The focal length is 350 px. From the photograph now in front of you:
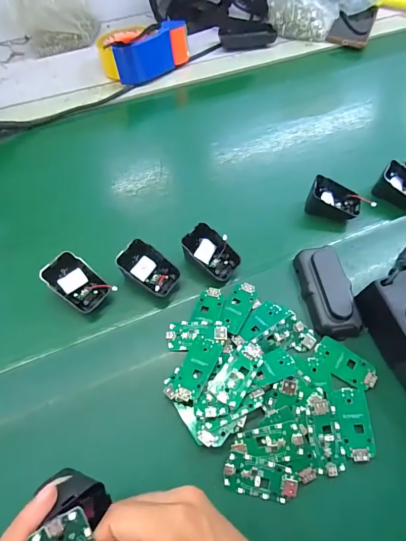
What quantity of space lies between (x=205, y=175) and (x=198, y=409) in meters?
0.553

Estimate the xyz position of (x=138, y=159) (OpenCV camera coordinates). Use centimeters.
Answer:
(-13.2, -22.5, 71.3)

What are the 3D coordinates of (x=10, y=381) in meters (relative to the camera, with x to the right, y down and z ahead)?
(-0.198, 0.114, 0.363)

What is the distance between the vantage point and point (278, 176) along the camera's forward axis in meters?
0.531

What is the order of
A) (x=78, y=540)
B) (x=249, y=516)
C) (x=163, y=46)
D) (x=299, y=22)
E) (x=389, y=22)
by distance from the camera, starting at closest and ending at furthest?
(x=78, y=540), (x=249, y=516), (x=163, y=46), (x=299, y=22), (x=389, y=22)

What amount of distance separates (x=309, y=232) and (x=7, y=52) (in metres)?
0.694

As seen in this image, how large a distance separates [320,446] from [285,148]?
421 mm

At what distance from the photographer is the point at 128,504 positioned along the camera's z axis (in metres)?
0.211

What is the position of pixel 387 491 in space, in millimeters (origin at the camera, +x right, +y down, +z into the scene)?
(169, 203, 322)

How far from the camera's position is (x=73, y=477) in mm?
231

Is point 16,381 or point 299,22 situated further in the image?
point 299,22

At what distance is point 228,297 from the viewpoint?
1.309 feet

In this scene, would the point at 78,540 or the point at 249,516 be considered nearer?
the point at 78,540

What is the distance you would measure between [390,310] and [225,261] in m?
0.183

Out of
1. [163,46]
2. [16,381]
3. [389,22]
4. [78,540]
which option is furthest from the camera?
[389,22]

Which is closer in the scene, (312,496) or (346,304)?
(312,496)

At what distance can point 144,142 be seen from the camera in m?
0.702

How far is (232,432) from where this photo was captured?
1.062 ft

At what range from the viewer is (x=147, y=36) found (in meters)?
0.612

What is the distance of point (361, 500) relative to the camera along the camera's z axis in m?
0.317

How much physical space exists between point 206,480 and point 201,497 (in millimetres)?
95

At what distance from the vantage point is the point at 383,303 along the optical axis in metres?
0.354

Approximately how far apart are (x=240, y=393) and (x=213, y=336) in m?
0.065
